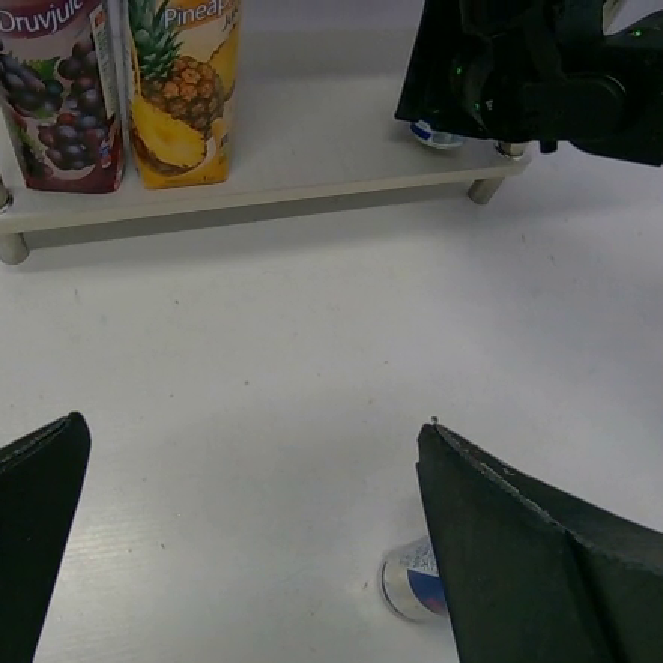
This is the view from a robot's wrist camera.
L/R of the grape juice carton at pixel column 47, row 45 w.r.t. gripper - Left
the pineapple carton at pixel column 181, row 41 L/R - Left
